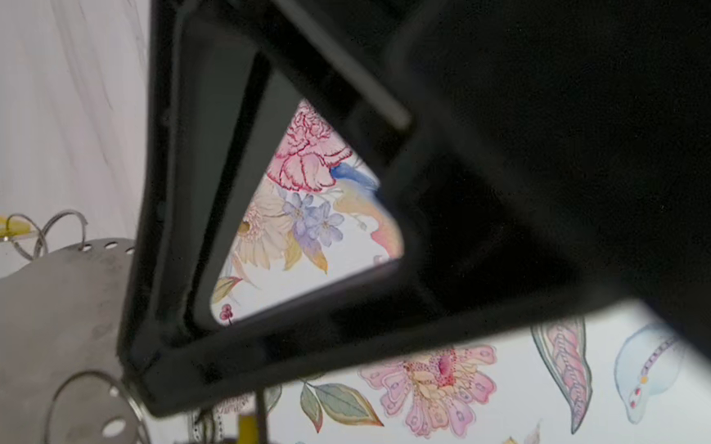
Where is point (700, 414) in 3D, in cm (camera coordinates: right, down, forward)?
(32.0, 16.9, 62.3)

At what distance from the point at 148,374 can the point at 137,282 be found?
0.015 m

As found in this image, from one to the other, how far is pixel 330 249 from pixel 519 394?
0.820 ft

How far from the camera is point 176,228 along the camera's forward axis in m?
0.087

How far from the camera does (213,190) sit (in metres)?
0.091

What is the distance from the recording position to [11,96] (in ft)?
1.320

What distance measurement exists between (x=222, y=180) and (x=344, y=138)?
0.039 m

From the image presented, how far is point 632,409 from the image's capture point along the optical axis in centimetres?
63.4

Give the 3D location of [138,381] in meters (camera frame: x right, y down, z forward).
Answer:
(-0.039, 0.026, 0.094)

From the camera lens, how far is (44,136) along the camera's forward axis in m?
0.438

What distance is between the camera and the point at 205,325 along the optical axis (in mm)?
97

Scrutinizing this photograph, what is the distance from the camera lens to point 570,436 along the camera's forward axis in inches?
25.40

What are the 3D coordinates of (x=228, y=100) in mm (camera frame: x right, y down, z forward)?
(-20, -18, 83)

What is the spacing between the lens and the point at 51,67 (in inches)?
17.73

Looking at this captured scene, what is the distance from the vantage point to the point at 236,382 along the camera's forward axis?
0.085 metres
